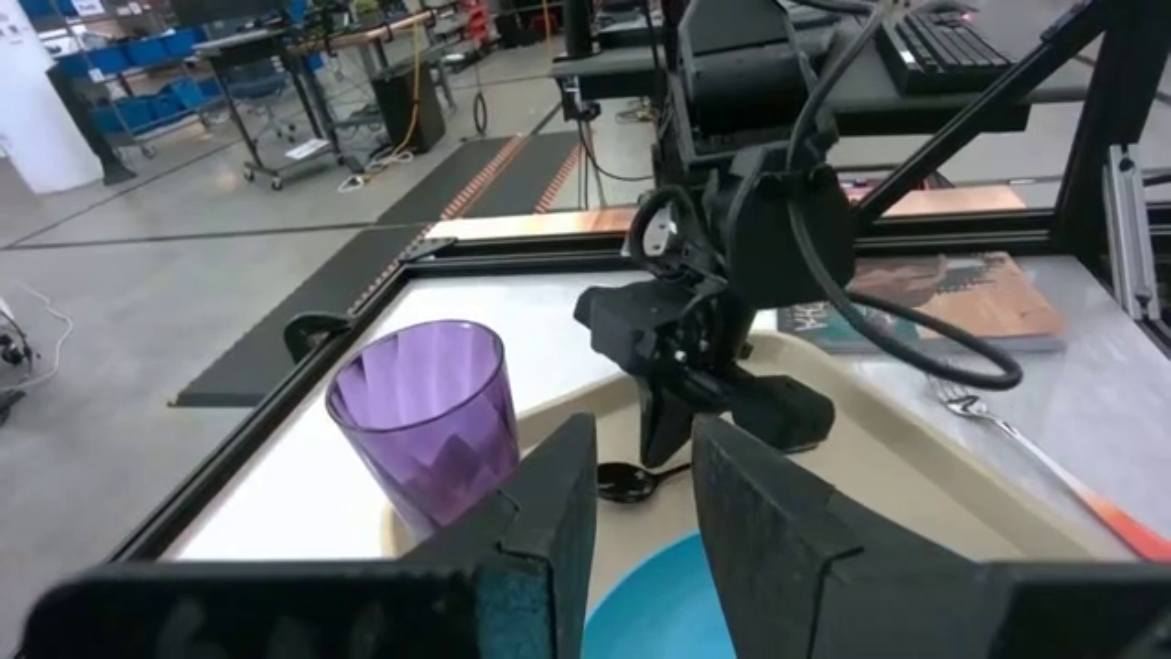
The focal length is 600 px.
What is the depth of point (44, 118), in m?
4.26
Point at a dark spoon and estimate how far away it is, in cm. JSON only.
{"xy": [628, 484], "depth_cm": 41.7}
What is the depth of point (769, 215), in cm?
26.9
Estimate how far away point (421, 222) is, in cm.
314.4
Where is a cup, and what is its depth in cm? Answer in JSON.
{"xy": [416, 396], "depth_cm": 35.6}
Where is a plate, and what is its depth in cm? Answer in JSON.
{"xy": [655, 619], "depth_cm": 32.0}
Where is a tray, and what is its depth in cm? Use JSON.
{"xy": [888, 460], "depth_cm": 40.4}
